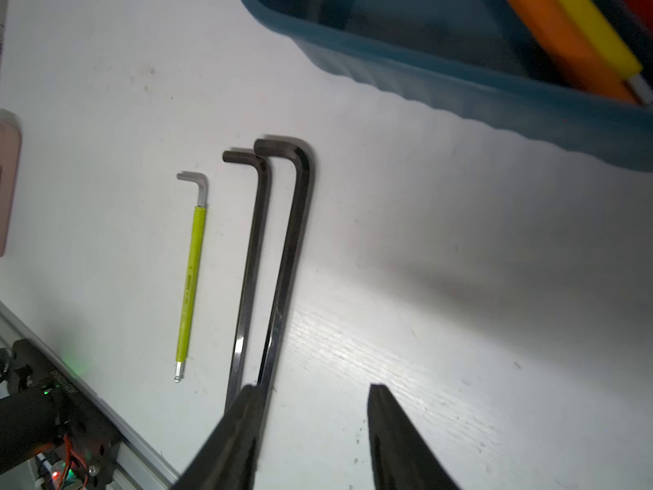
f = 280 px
1. Compute the distance along the gripper's forward axis from the finger tips to the dark teal storage box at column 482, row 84. Measure in inches. Roughly is fine. Just the number.
2
2. The green-sleeved hex key — how far ahead of the fingertips along the approach axis (inches)? Roughly is fine. Just the number.
6
3. vertical gripper-frame offset to the dark teal storage box (inches)? Roughly is fine.
4 up
4. In this wrist-cam shot, should you move up or down to point straight at the green-sleeved hex key?
up
